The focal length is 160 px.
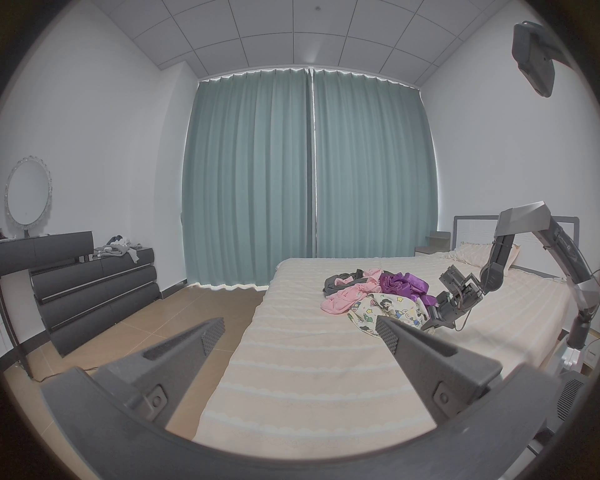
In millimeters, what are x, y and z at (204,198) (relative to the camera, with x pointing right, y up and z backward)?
(-1093, 480, -1681)

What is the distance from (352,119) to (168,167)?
2.193 m

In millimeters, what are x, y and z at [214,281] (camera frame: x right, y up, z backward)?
(-1035, -499, -1807)

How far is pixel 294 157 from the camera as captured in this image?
1649mm

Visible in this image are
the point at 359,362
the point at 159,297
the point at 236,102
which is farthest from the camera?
the point at 236,102

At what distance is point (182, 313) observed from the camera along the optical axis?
116.3cm

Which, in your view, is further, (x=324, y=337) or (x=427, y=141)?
(x=427, y=141)

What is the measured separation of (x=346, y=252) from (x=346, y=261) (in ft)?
1.417

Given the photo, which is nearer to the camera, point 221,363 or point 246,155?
point 221,363

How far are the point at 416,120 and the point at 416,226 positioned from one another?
4.910 ft

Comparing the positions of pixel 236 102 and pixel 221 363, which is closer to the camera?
pixel 221 363

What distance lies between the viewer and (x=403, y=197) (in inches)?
67.43

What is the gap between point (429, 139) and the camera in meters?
1.625

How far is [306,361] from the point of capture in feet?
1.098

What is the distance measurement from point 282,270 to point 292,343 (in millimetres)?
764

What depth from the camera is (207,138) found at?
1.597 metres

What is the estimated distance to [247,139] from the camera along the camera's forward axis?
63.72 inches

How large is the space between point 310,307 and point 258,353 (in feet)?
0.954

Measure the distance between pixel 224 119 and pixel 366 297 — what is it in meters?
2.288

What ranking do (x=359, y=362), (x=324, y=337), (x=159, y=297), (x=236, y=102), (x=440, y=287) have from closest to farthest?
(x=359, y=362)
(x=324, y=337)
(x=440, y=287)
(x=159, y=297)
(x=236, y=102)

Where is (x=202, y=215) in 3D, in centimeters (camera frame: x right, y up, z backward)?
(-112.0, 28.9, -170.2)

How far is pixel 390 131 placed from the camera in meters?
1.617

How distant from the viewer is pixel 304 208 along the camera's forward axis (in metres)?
1.699
